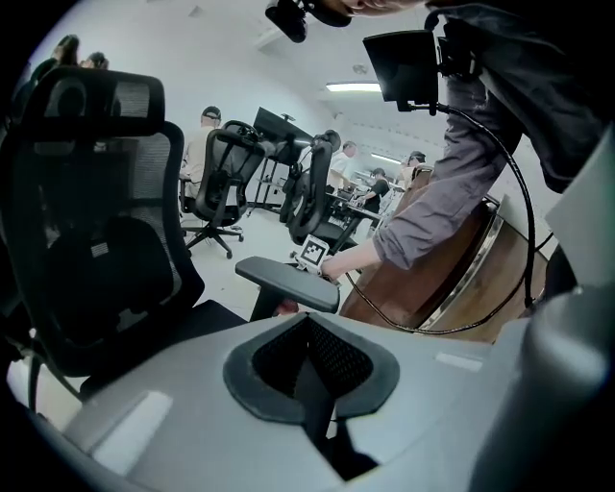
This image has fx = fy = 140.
Operator: Which is nearer to the camera, would you say: point x=252, y=209 or point x=205, y=275?
Robot: Point x=205, y=275
Operator: Along the viewing direction, how far away is point x=214, y=222, in millimeters?
Robot: 1028 mm
Operator: What's the straight distance from point x=223, y=302 over to point x=252, y=209, in millimeters?
Robot: 2129 mm
Operator: How far is point x=205, y=275 from point x=284, y=281, in millimeters?
Robot: 1018 mm
Operator: Is point x=284, y=281 out past 730 mm from the camera? Answer yes or no.
Robot: No
Operator: Looking at this photo, what's the depth of point x=223, y=302, in millimeters?
Robot: 847 mm
Operator: please estimate depth for point x=292, y=155
Report lengths in millimeters.
Robot: 2538 mm
Operator: Depth to point x=225, y=173, please. Report lengths in millimeters.
Robot: 967 mm
